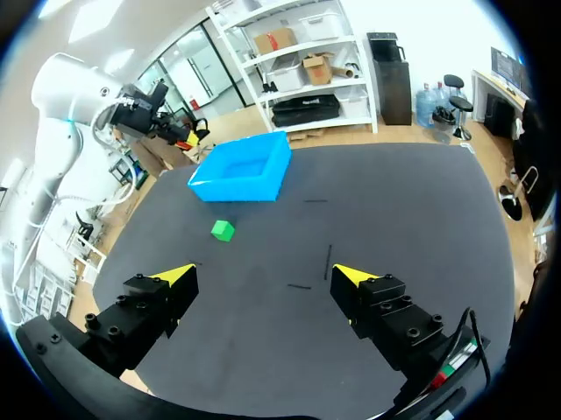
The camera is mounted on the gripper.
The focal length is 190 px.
Estimate the distance from the camera to pixel (167,154).
A. 0.706 m
B. 1.475 m
C. 3.081 m
-> B.
Please tell me whether the box located at (230,187) or pixel (180,101) is farther from the camera.
A. pixel (180,101)
B. the box located at (230,187)
-> A.
What's the distance from my viewpoint to pixel (374,73)?
A. 0.317 m
B. 1.298 m
C. 0.642 m
-> B.
which of pixel (136,194) and the green cube located at (223,230) does the camera see from farther away
A. pixel (136,194)
B. the green cube located at (223,230)
-> A.
What depth would a depth sensor at the camera report for pixel (224,276)?
A. 0.114 m
B. 0.311 m
C. 0.188 m
D. 0.514 m
-> B.
Is pixel (170,185) nearer the camera than pixel (230,320), or is it the reverse?
A. pixel (170,185)
B. pixel (230,320)
-> B.
how far is the green cube located at (223,230) from the box located at (230,187) in real life
A. 0.162 m
B. 0.094 m
-> B.
